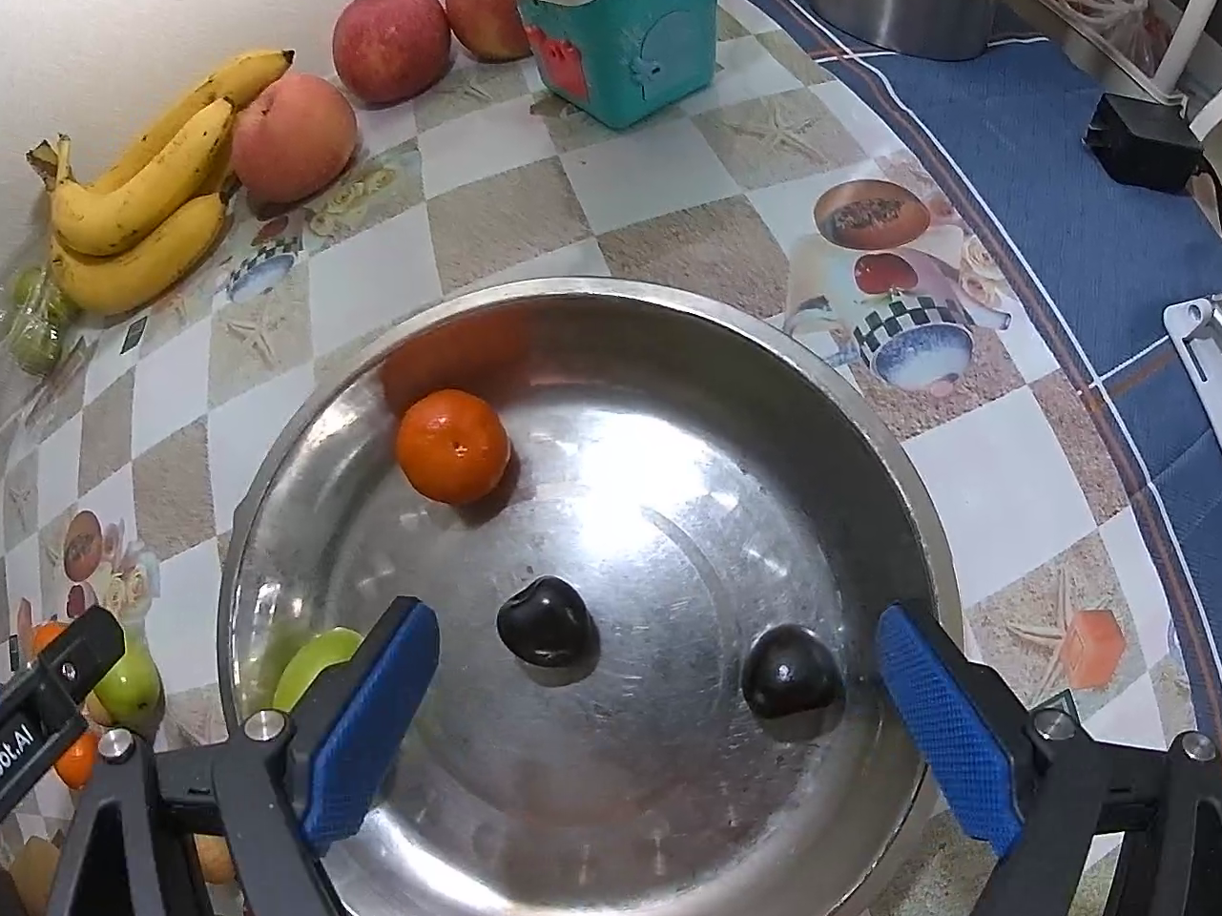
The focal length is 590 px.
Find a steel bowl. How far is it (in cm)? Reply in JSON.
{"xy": [606, 840], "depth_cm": 15.2}
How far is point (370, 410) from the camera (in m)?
0.185
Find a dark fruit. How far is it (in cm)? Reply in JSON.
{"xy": [791, 672], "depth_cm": 14.8}
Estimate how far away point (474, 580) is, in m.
0.185
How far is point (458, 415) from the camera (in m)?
0.173
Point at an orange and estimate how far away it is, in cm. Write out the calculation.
Pixel: (452, 439)
Opposite edges: (424, 398), (481, 497)
Size in the image = √((481 − 424)² + (497 − 398)²) = 114 px
Real size ≈ 3.6 cm
Distance = focal length × real size ÷ size in the image = 590 × 3.6 ÷ 114 = 18.6 cm
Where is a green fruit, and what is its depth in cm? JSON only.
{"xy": [330, 646], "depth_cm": 15.8}
